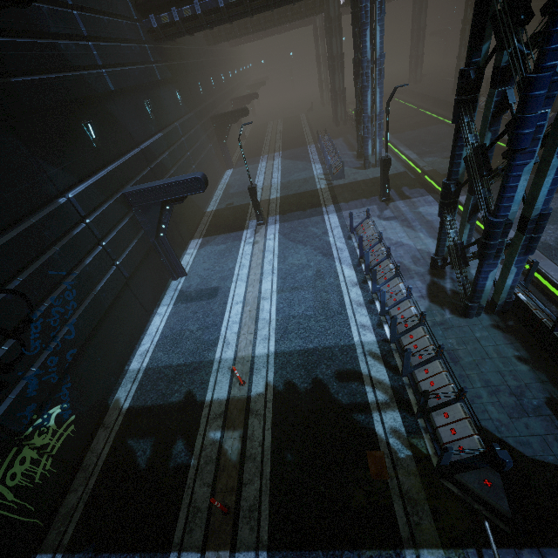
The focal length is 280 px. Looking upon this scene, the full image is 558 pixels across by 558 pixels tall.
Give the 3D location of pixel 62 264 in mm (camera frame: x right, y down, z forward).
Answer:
(-6674, -443, 8594)

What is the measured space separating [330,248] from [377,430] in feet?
28.4

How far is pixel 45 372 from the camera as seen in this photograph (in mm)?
7598

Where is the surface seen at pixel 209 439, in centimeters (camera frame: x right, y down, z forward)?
(-199, 462, 802)

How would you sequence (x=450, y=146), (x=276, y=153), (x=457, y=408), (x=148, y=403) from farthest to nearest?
1. (x=276, y=153)
2. (x=450, y=146)
3. (x=148, y=403)
4. (x=457, y=408)

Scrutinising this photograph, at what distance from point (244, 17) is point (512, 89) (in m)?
16.6

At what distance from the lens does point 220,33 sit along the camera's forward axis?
27531 mm

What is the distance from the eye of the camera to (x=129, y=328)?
37.3 ft

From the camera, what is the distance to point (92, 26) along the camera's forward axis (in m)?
11.7

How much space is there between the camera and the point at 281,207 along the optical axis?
19078mm

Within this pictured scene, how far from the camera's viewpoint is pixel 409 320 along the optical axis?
8.97m

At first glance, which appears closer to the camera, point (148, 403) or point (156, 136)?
point (148, 403)

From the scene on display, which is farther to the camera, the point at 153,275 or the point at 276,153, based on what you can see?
the point at 276,153

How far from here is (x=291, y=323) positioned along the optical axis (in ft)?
35.2

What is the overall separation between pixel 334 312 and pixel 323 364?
7.51 feet

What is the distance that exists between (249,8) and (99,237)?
1553 cm

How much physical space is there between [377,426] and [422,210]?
11.8 metres

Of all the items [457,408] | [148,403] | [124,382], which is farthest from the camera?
[124,382]

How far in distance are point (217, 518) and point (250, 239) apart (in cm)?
1279

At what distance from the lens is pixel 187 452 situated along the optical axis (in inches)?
310

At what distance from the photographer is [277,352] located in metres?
9.84

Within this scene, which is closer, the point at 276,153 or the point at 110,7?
the point at 110,7

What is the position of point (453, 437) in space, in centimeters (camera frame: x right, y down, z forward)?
(400, 362, 639)
